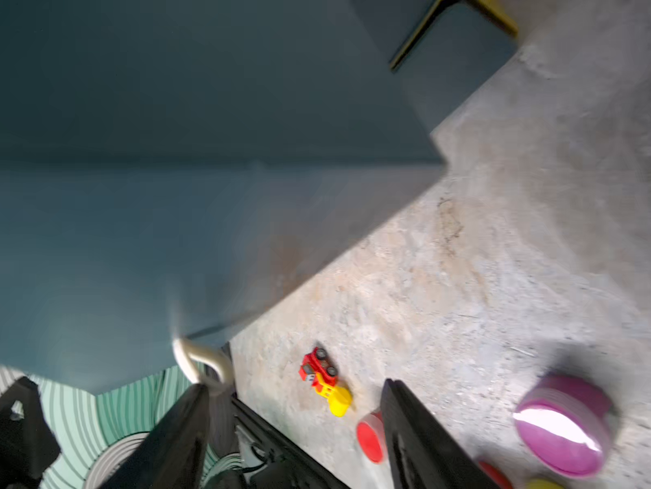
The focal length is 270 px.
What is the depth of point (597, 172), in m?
0.13
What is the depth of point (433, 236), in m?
0.19
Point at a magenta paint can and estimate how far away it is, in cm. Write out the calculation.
Location: (564, 415)
Edge pixels: (545, 464), (588, 382)
Span in pixels = sqrt((588 - 545)^2 + (464 - 382)^2) = 93 px
Real span ≈ 4.4 cm
Distance from the camera = focal length * real span / span in pixels = 270 * 4.4 / 93 = 12.8 cm
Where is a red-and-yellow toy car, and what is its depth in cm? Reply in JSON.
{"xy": [317, 371], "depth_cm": 31.1}
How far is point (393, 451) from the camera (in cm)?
9.3
